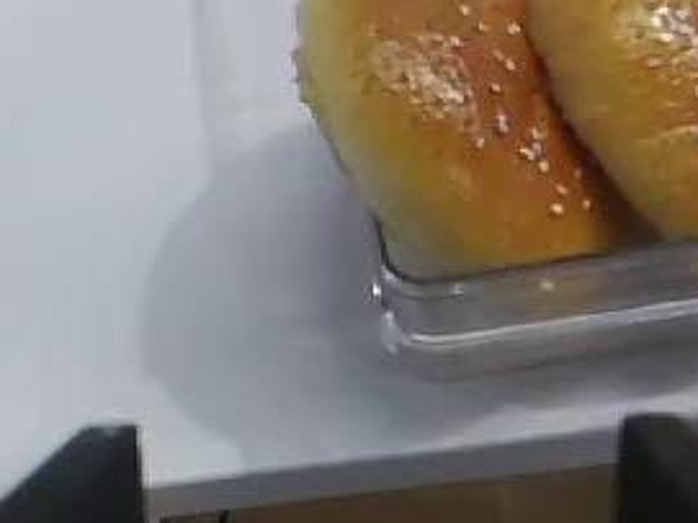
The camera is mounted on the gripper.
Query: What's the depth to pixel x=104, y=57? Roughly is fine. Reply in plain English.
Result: It's roughly 352 millimetres from the lens.
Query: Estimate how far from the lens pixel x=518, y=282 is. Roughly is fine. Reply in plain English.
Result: That's 246 millimetres.
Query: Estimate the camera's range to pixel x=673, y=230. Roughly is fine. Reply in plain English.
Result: Approximately 258 millimetres.
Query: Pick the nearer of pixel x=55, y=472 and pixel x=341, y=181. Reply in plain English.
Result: It looks like pixel x=55, y=472 is nearer.
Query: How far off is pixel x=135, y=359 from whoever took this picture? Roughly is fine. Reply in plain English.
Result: The camera is 298 millimetres from pixel x=135, y=359.
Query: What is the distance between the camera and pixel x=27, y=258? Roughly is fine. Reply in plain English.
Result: Its depth is about 316 millimetres.
